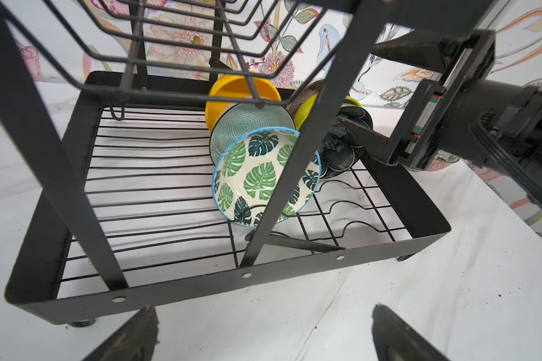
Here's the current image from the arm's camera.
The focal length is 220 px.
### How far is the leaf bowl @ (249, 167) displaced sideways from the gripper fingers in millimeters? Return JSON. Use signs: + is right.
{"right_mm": -16}

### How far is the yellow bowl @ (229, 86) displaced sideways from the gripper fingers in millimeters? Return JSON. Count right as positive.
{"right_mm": -41}

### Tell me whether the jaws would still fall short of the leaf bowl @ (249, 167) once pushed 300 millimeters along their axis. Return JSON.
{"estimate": false}

